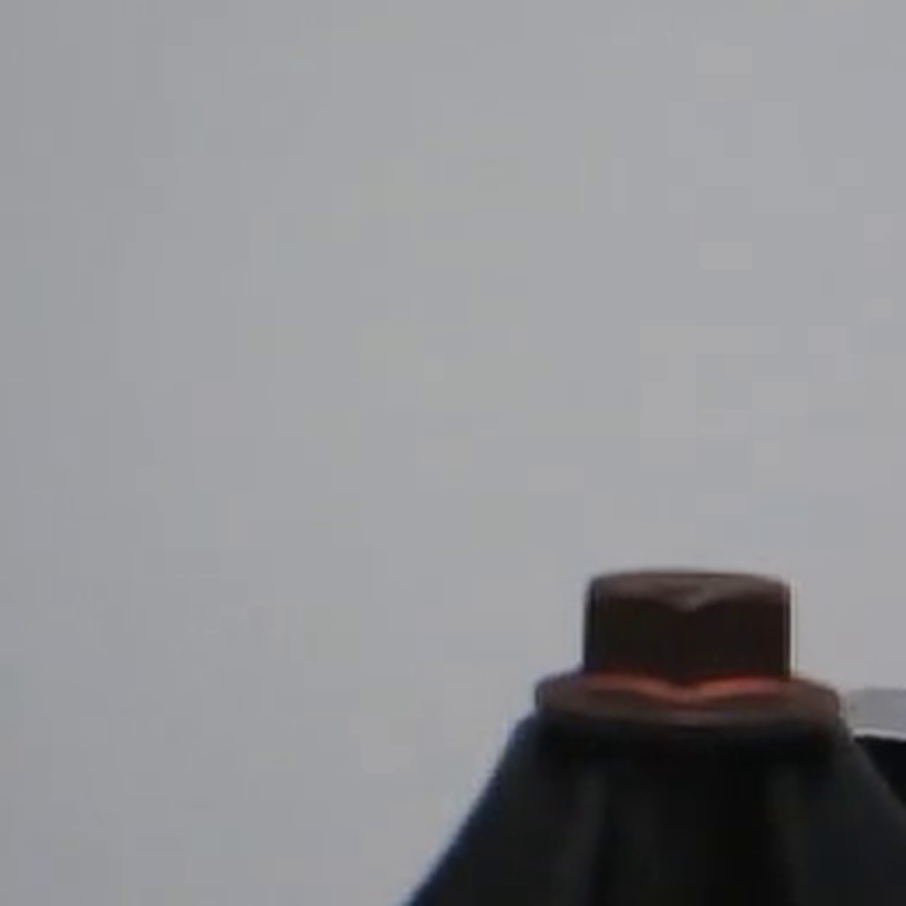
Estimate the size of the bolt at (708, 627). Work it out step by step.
True size ≈ 1.3 cm
Edge pixels: (585, 627), (788, 627)
Apparent size = 788 - 585 = 203 px
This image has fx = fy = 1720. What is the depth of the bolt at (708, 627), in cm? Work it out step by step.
Depth = focal length · true size / apparent size = 1720 · 1.3 / 203 = 11.0 cm
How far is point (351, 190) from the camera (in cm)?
58.9
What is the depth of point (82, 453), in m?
0.611
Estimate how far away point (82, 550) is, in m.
0.611
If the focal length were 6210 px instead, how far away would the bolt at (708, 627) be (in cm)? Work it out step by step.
Depth = focal length · true size / apparent size = 6210 · 1.3 / 203 = 39.8 cm
